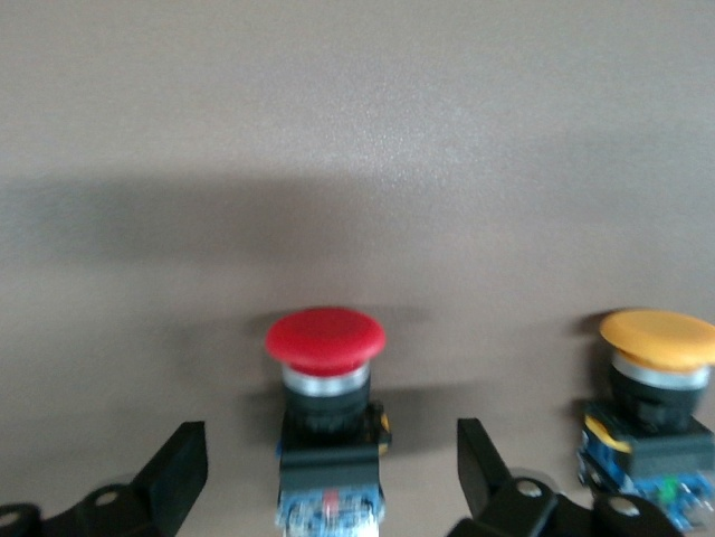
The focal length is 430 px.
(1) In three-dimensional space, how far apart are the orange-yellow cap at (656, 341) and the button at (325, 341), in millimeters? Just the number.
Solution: 113
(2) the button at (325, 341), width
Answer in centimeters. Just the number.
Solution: 3.8
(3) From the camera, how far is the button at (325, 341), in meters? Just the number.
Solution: 0.133
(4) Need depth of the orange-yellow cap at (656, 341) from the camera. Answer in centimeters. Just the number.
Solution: 14.7
